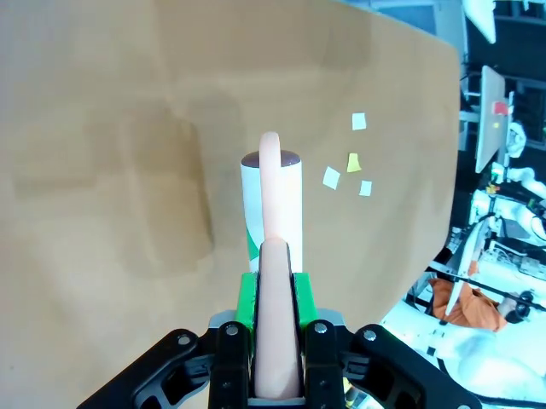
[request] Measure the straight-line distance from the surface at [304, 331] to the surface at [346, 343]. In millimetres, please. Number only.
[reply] 16
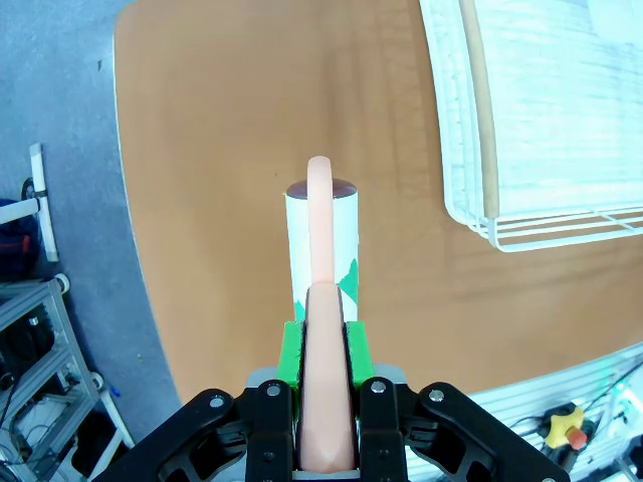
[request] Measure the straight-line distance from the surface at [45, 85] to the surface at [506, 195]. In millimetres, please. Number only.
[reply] 1608
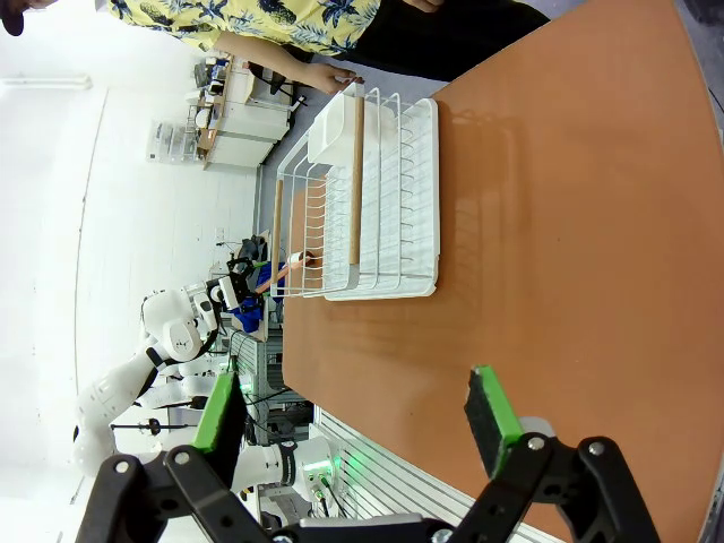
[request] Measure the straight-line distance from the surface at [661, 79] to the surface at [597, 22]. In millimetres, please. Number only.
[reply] 117
